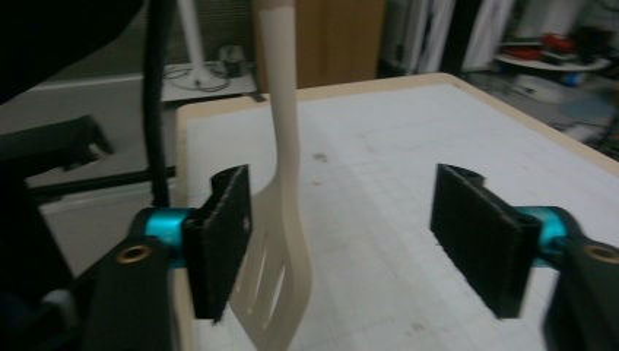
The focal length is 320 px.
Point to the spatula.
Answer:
[282, 160]

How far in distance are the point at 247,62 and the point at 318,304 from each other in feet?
7.249

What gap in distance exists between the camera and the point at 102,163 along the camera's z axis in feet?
4.926

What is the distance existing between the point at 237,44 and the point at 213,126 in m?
2.048

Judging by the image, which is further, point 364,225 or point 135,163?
point 135,163

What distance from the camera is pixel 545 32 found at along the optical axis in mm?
2437

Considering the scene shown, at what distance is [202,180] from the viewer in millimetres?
379

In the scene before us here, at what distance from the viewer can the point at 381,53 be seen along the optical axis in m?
2.277

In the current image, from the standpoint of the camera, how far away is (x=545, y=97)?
2146 mm

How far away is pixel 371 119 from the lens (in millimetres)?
508

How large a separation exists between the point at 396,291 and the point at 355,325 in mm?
46

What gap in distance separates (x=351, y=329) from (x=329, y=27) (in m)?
1.771

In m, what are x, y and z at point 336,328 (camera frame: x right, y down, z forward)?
(0.020, 0.115, 0.237)

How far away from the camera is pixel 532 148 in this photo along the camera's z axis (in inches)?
17.30

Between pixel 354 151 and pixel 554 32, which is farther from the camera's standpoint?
pixel 554 32

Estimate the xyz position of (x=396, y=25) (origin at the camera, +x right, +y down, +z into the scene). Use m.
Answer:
(0.574, -0.984, 2.084)

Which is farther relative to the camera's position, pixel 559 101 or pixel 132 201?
pixel 559 101

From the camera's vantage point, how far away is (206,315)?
0.071m
